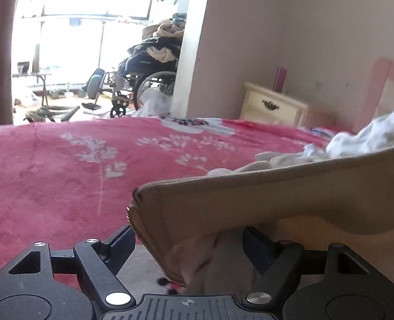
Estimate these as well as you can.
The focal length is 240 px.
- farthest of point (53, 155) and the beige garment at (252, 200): point (53, 155)
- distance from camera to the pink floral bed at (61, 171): 32.2 centimeters
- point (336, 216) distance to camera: 12.2 centimeters
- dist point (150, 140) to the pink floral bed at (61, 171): 19.7 centimeters
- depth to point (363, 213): 11.7 centimeters
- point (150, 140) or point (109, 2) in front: point (150, 140)
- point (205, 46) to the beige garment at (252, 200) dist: 160.0 centimeters
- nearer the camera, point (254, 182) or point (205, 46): point (254, 182)
